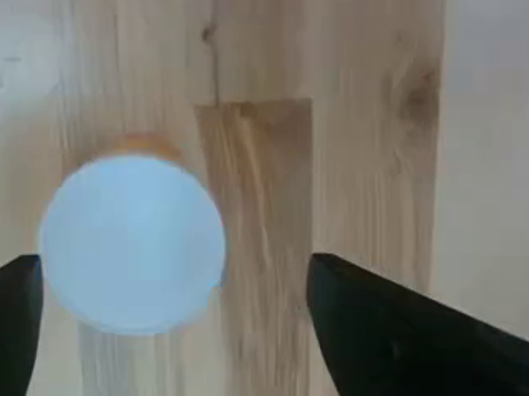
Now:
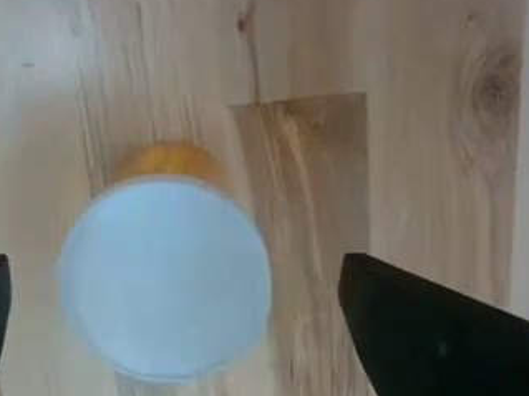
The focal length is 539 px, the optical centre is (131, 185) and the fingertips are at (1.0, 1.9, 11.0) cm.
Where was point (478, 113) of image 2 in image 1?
[405, 122]
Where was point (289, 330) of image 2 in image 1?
[240, 309]
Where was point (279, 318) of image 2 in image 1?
[231, 298]
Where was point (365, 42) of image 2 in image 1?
[312, 55]
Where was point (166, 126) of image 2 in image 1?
[135, 121]
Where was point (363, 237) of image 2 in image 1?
[307, 230]
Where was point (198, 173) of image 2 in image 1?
[166, 155]
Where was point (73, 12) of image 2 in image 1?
[57, 18]
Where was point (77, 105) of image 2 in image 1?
[55, 100]
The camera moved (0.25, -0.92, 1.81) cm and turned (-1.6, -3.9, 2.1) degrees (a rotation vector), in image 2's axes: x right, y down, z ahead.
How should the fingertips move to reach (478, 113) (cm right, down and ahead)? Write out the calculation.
Same point in image 1: (405, 122)
Lens distortion: small
Without the rotation = (405, 122) rotated by (1.6, 3.9, -2.1) degrees = (451, 93)
Parallax in x = 451 - 478 = -27 px
Pixels from centre = 451 - 131 = 320 px
Depth = (focal length × move right - pixels from centre × move ahead) / parallax = (539 × 0.25 - 320 × 1.81) / (-27) = (134.75 - 579.2) / (-27) = -444.45 / (-27) = 16.5 cm
Right of the camera = (x - centre x) × depth / focal length = (478 - 131) × 16.5 / 539 = 10.6 cm
Down from the camera = (y - centre y) × depth / focal length = (113 - 185) × 16.5 / 539 = -2.2 cm
From the fingertips = (right, down, depth) - fingertips = (10.6, -2.2, 16.5) - (1.0, 1.9, 11.0) = (9.6, -4.1, 5.5) cm
Is that point where the fingertips would close? no
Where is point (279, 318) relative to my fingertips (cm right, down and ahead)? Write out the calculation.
Same point in image 1: (231, 298)
Lens distortion: small
Without the rotation = (231, 298) rotated by (1.6, 3.9, -2.1) degrees = (273, 280)
Parallax in y = 280 - 318 = -38 px
Pixels from centre = 280 - 185 = 95 px
Depth = (focal length × move down - pixels from centre × move ahead) / parallax = (539 × (-0.92) - 95 × 1.81) / (-38) = (-495.88 - 171.95) / (-38) = -667.83 / (-38) = 17.6 cm
Right of the camera = (x - centre x) × depth / focal length = (279 - 131) × 17.6 / 539 = 4.8 cm
Down from the camera = (y - centre y) × depth / focal length = (318 - 185) × 17.6 / 539 = 4.3 cm
From the fingertips = (right, down, depth) - fingertips = (4.8, 4.3, 17.6) - (1.0, 1.9, 11.0) = (3.8, 2.4, 6.6) cm
Is that point where the fingertips would close? no
